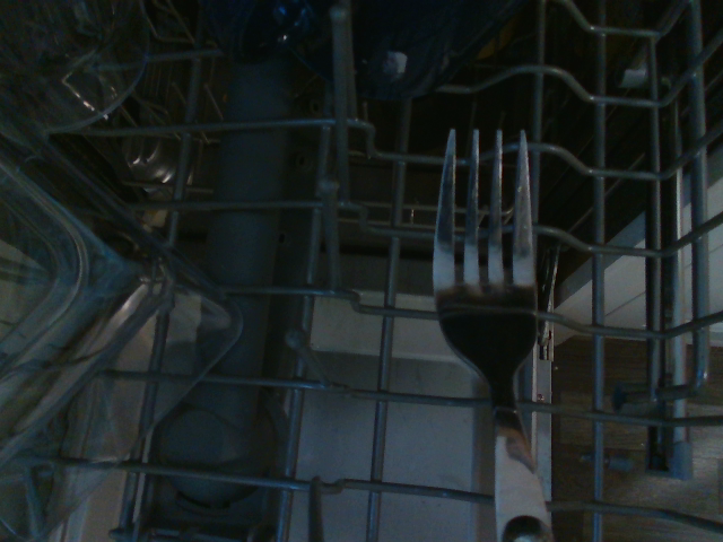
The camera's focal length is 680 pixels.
Q1. what depth is the spot at pixel (166, 459) at
In meters, please.
A1. 0.229 m.

Q2. What's the distance to the spot at pixel (166, 510) from the camera position (meters)?
A2. 0.235 m.

Q3. Ranking the spot at pixel (232, 498) and the spot at pixel (288, 216) by distance from the camera, which comes out farther?
A3. The spot at pixel (288, 216).

Q4. What is the depth value of the spot at pixel (182, 459) (meters)?
A4. 0.228 m.

Q5. Could you check if the spot at pixel (242, 303) is closer to the camera than 0.099 m?
A5. No.

Q6. What's the camera's distance to the spot at pixel (224, 494) (meters)?
A6. 0.232 m.

Q7. Work out how far the spot at pixel (288, 216) is from the spot at pixel (166, 510). In meters, please.
A7. 0.115 m.

